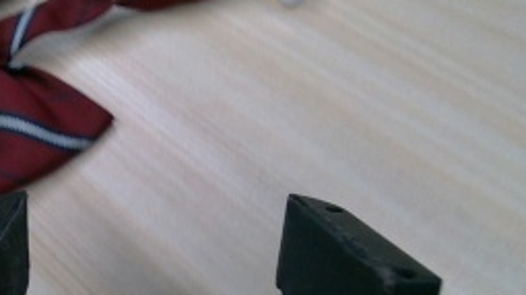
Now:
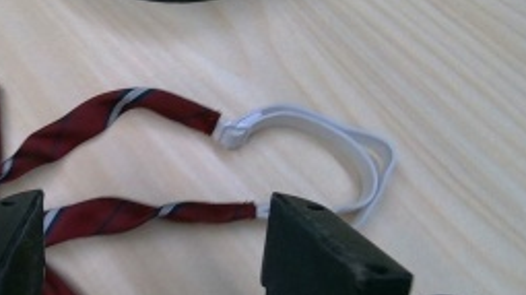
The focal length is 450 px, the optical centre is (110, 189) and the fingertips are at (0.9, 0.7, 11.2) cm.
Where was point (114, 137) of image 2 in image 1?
out of view
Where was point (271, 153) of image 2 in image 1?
out of view
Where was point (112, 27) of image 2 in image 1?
out of view
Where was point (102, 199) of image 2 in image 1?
out of view
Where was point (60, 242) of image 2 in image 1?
[36, 38]
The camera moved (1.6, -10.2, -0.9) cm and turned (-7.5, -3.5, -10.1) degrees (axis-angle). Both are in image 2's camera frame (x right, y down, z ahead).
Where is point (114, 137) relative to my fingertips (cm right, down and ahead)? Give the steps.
In image 1: out of view, so can't triangulate
Estimated depth ≈ 19.1 cm
Right of the camera = (x - centre x) · depth / focal length = (114 - 110) · 19.1 / 450 = 0.2 cm
Down from the camera = (y - centre y) · depth / focal length = (137 - 189) · 19.1 / 450 = -2.2 cm
Offset = (right, down, depth) - fingertips = (0.2, -2.2, 19.1) - (0.9, 0.7, 11.2) = (-0.7, -2.9, 7.9) cm
Between the fingers? no
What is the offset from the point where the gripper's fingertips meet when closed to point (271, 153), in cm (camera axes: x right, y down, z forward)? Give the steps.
In image 1: out of view, so can't triangulate
Estimated depth ≈ 18.2 cm
Right of the camera = (x - centre x) · depth / focal length = (271 - 110) · 18.2 / 450 = 6.5 cm
Down from the camera = (y - centre y) · depth / focal length = (153 - 189) · 18.2 / 450 = -1.5 cm
Offset = (right, down, depth) - fingertips = (6.5, -1.5, 18.2) - (0.9, 0.7, 11.2) = (5.6, -2.2, 7.0) cm
Between the fingers? no
